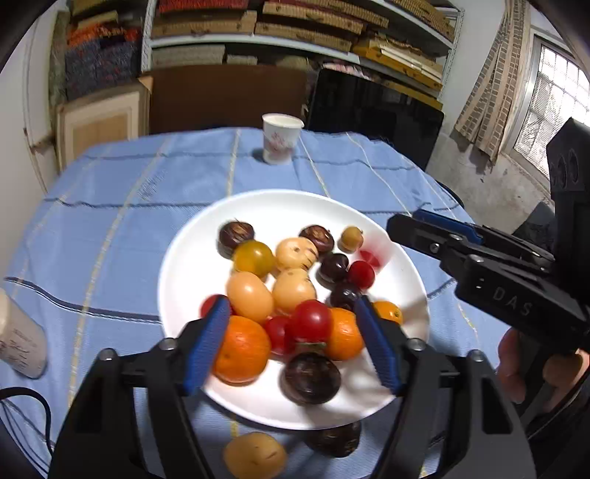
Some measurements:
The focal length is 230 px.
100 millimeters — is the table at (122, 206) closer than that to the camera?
no
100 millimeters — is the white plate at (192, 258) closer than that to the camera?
no
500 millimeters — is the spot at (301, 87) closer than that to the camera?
no
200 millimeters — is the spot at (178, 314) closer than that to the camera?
yes
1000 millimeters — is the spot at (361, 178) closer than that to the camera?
yes
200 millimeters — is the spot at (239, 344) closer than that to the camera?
yes
